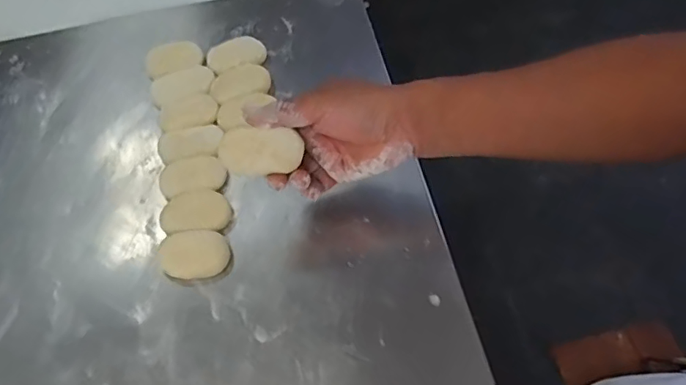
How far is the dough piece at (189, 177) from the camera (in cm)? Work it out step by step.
Opposite edges: (159, 183), (227, 170)
True size ≈ 7.1 cm
Apparent size = √((227 − 159)² + (183 − 170)²) = 69 px
Focal length ≈ 540 px
Distance from the camera = focal length × true size / apparent size = 540 × 7.1 / 69 = 55.6 cm
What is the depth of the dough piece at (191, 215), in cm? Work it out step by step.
Opposite edges: (159, 215), (232, 210)
True size ≈ 7.2 cm
Apparent size = √((232 − 159)² + (215 − 210)²) = 73 px
Distance from the camera = focal length × true size / apparent size = 540 × 7.2 / 73 = 53.3 cm
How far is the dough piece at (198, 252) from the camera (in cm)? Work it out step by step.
Opposite edges: (158, 254), (230, 254)
True size ≈ 6.9 cm
Apparent size = 230 − 158 = 72 px
Distance from the camera = focal length × true size / apparent size = 540 × 6.9 / 72 = 51.8 cm
